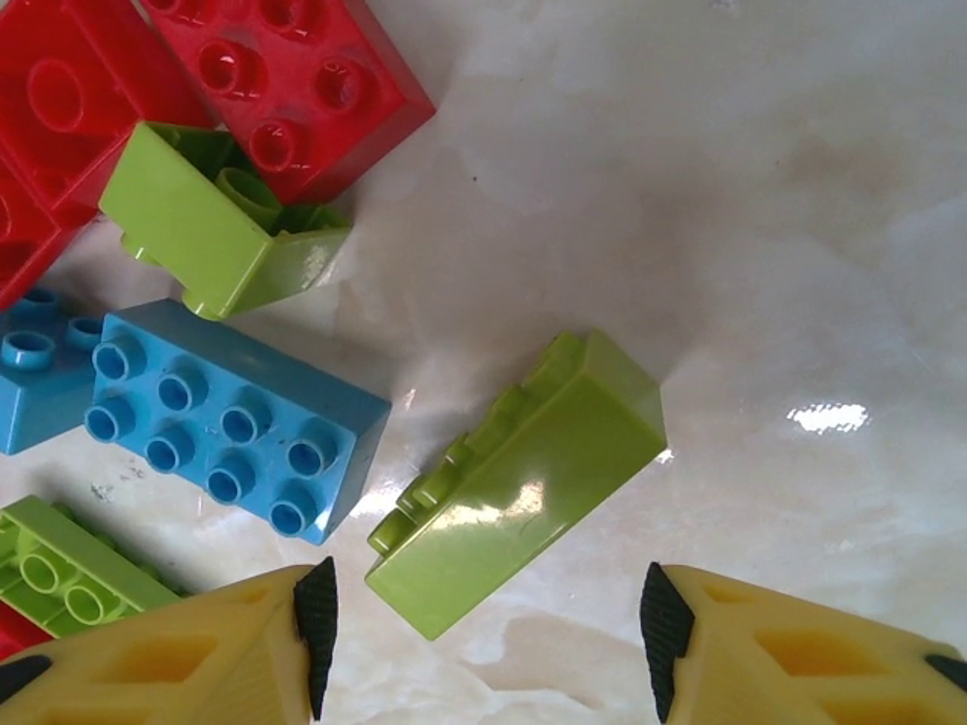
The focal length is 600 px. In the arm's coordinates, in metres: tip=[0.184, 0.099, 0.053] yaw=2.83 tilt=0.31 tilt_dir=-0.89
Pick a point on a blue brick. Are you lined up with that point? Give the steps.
Blue brick: at (234, 431)
Spot straight below the gripper: (510, 536)
Error right in the image ≈ -0.063 m
Error up in the image ≈ 0.011 m
Image right, in the arm's axes = (cos(yaw), sin(yaw)) = (cos(2.83), sin(2.83)) = (-0.952, 0.307)
Image up, in the arm's axes = (-sin(yaw), cos(yaw)) = (-0.307, -0.952)
Move = error right × image right + error up × image up = -0.063 × (-0.952, 0.307) + 0.011 × (-0.307, -0.952) = (0.057, -0.030) m
New position = tip + move = (0.184, 0.099) + (0.057, -0.030) = (0.241, 0.069) m
Distance to move = √(0.057² + (-0.030)²) = 0.064 m
Lined up (within 0.02 m)? 0.064 ≥ 0.02, so no
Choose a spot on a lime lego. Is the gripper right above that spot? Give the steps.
Lime lego: at (522, 484)
Spot straight below the gripper: (510, 536)
Error right in the image ≈ 0.002 m
Error up in the image ≈ 0.011 m
Image right, in the arm's axes = (cos(yaw), sin(yaw)) = (cos(2.83), sin(2.83)) = (-0.952, 0.307)
Image up, in the arm's axes = (-sin(yaw), cos(yaw)) = (-0.307, -0.952)
Move = error right × image right + error up × image up = 0.002 × (-0.952, 0.307) + 0.011 × (-0.307, -0.952) = (-0.005, -0.010) m
New position = tip + move = (0.184, 0.099) + (-0.005, -0.010) = (0.179, 0.089) m
Distance to move = √((-0.005)² + (-0.010)²) = 0.011 m
Lined up (within 0.02 m)? 0.011 < 0.02, so yes
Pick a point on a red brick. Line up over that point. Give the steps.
Red brick: at (287, 83)
Spot straight below the gripper: (510, 536)
Error right in the image ≈ -0.043 m
Error up in the image ≈ 0.080 m
Image right, in the arm's axes = (cos(yaw), sin(yaw)) = (cos(2.83), sin(2.83)) = (-0.952, 0.307)
Image up, in the arm's axes = (-sin(yaw), cos(yaw)) = (-0.307, -0.952)
Move = error right × image right + error up × image up = -0.043 × (-0.952, 0.307) + 0.080 × (-0.307, -0.952) = (0.016, -0.089) m
New position = tip + move = (0.184, 0.099) + (0.016, -0.089) = (0.200, 0.010) m
Distance to move = √(0.016² + (-0.089)²) = 0.090 m
Lined up before the move (within 0.02 m)? 0.090 ≥ 0.02, so no
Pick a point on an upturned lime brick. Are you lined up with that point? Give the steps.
Upturned lime brick: at (212, 227)
Spot straight below the gripper: (510, 536)
Error right in the image ≈ -0.054 m
Error up in the image ≈ 0.055 m
Image right, in the arm's axes = (cos(yaw), sin(yaw)) = (cos(2.83), sin(2.83)) = (-0.952, 0.307)
Image up, in the arm's axes = (-sin(yaw), cos(yaw)) = (-0.307, -0.952)
Move = error right × image right + error up × image up = -0.054 × (-0.952, 0.307) + 0.055 × (-0.307, -0.952) = (0.035, -0.069) m
New position = tip + move = (0.184, 0.099) + (0.035, -0.069) = (0.219, 0.030) m
Distance to move = √(0.035² + (-0.069)²) = 0.077 m
Lined up (within 0.02 m)? 0.077 ≥ 0.02, so no
